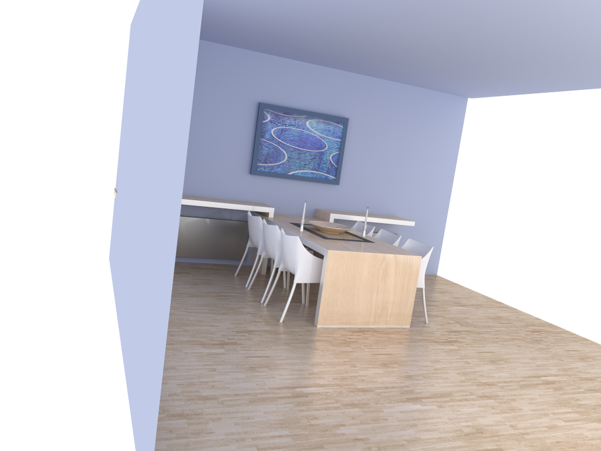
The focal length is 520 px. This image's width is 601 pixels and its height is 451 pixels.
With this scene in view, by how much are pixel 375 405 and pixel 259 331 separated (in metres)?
1.38

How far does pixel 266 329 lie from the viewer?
4.48 m

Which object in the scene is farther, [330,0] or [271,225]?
[271,225]

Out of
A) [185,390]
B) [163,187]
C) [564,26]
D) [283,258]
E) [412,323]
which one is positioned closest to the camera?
[163,187]

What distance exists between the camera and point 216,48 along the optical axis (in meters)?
6.24

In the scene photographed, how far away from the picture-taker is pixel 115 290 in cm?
465

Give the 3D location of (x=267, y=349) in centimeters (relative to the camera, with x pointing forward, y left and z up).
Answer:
(403, 26, -96)

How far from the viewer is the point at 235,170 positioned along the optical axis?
6580 millimetres

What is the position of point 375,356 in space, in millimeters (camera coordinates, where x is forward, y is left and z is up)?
(4186, -607, -1055)

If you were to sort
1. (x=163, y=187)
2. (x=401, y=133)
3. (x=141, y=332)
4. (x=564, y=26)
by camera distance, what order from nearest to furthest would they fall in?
(x=163, y=187)
(x=141, y=332)
(x=564, y=26)
(x=401, y=133)

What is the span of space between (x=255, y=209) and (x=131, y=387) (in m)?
3.61

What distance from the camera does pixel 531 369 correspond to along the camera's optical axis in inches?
173

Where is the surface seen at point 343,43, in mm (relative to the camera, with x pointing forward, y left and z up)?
(5339, -442, 1863)

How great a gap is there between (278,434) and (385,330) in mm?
2288

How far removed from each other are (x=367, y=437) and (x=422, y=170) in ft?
17.3

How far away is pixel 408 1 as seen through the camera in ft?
12.3

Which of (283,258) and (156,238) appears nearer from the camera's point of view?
(156,238)

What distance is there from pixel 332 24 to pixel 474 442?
3.53 metres

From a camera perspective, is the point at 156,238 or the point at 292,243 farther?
the point at 292,243

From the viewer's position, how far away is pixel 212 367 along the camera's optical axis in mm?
3556

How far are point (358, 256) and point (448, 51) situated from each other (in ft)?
7.16

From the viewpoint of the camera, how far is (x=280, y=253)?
526cm

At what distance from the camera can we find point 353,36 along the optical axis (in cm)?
499
